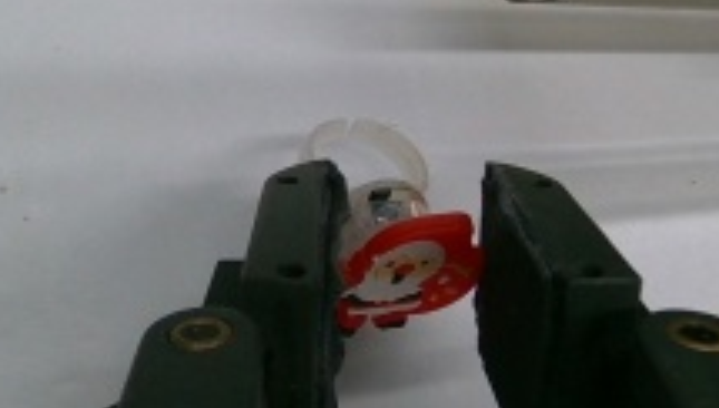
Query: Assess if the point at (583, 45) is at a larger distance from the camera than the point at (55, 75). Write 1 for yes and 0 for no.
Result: 1
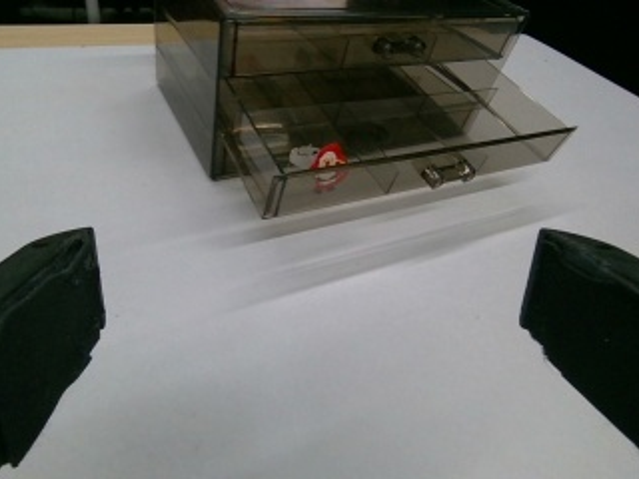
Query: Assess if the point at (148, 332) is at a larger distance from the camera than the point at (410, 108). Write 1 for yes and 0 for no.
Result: 0
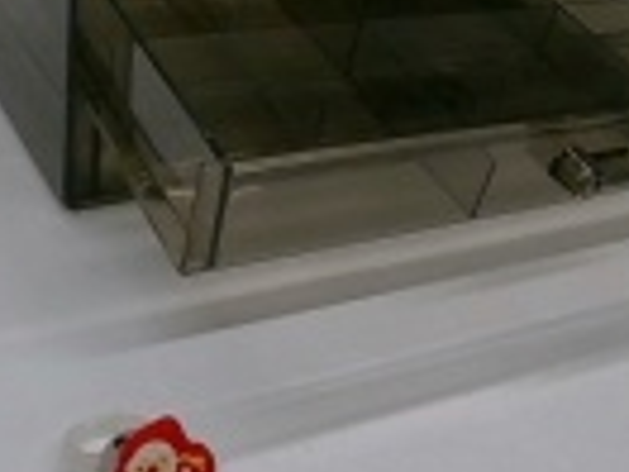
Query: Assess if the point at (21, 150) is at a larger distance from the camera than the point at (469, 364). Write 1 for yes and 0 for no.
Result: 1
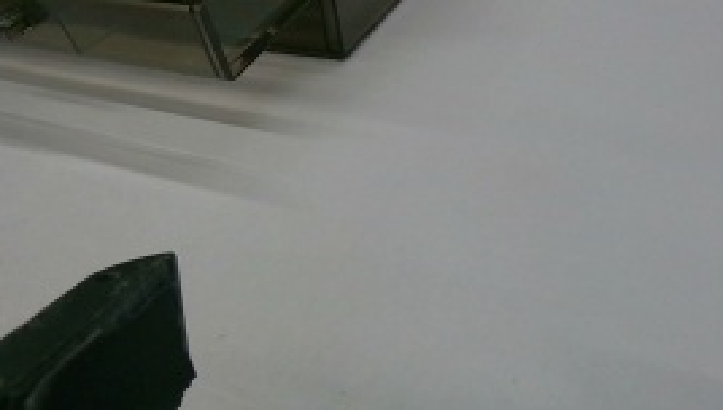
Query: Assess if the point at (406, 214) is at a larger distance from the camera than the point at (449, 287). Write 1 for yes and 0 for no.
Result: 1
